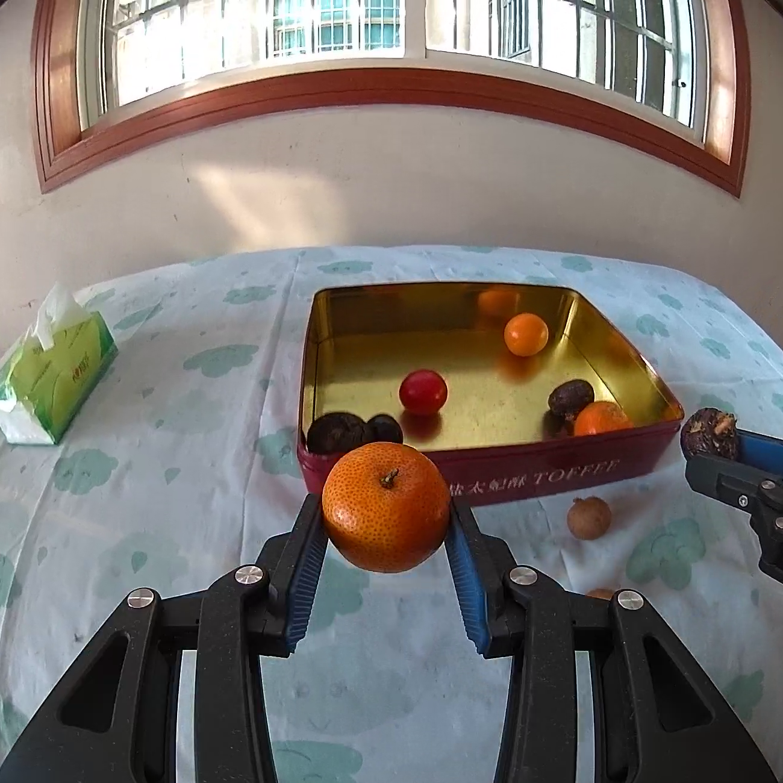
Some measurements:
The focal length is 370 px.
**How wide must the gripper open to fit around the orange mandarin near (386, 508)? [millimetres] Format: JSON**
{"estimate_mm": 38}

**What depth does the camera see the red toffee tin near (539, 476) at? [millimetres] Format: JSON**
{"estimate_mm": 184}

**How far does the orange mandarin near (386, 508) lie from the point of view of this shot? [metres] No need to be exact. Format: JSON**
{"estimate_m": 0.10}

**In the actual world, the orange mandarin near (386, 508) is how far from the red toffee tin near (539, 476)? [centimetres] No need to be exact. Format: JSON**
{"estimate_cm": 12}

